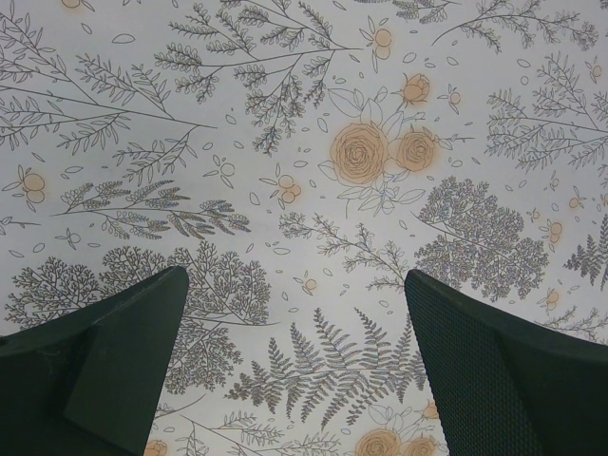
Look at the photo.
From the lens, point <349, 97> is about 23 cm away.
Relative to the camera, point <549, 413> sits at a depth of 6 cm.
In this image, the depth of point <171, 295> is roughly 13 cm.
